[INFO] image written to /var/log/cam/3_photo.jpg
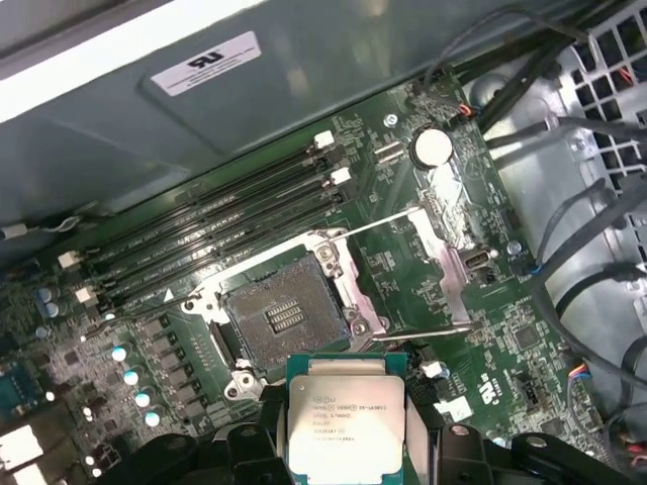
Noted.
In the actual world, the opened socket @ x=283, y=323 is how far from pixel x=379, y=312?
Approximately 2.2 inches.
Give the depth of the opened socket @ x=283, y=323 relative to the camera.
Somewhere near 9.0 inches.
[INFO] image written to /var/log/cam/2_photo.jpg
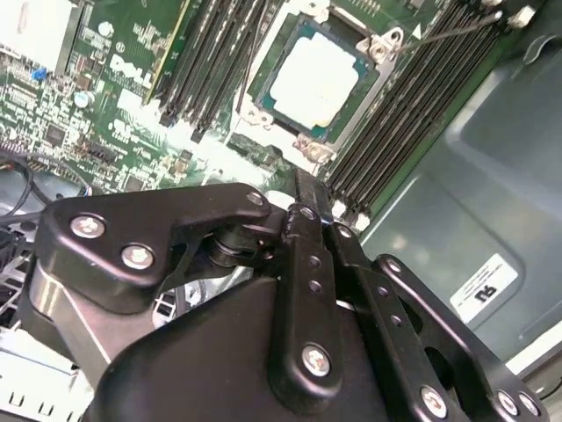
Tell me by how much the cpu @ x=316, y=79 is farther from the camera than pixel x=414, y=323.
4.0 inches, approximately.
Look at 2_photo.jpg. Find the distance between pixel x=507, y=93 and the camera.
Somewhere near 7.9 inches.
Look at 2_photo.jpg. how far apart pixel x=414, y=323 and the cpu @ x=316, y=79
Straight line: 6.1 inches.
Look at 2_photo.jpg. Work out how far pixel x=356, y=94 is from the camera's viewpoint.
8.7 inches.
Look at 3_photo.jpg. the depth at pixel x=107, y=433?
Somewhere near 9.1 inches.
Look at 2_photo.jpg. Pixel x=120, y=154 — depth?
About 9.4 inches.
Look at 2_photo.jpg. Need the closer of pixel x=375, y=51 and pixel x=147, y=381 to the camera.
It looks like pixel x=147, y=381 is nearer.
